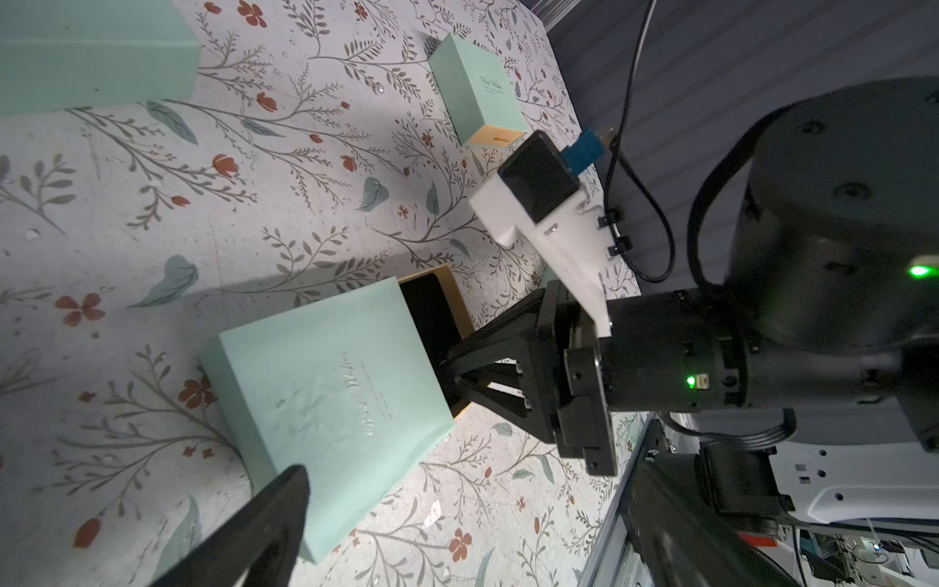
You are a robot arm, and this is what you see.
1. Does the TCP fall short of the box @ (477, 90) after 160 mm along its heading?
Yes.
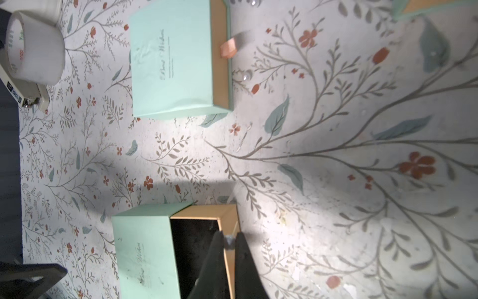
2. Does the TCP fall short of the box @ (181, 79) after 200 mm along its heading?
No.
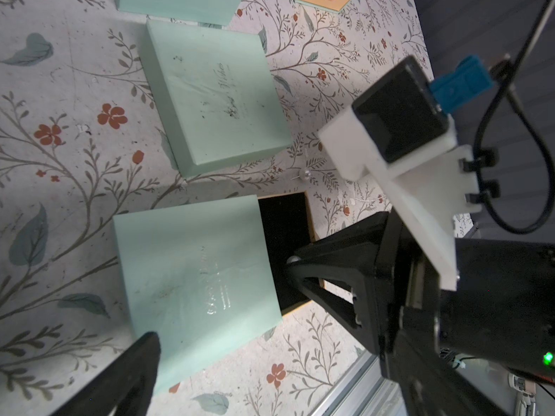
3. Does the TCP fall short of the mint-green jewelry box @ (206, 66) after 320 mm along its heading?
No.
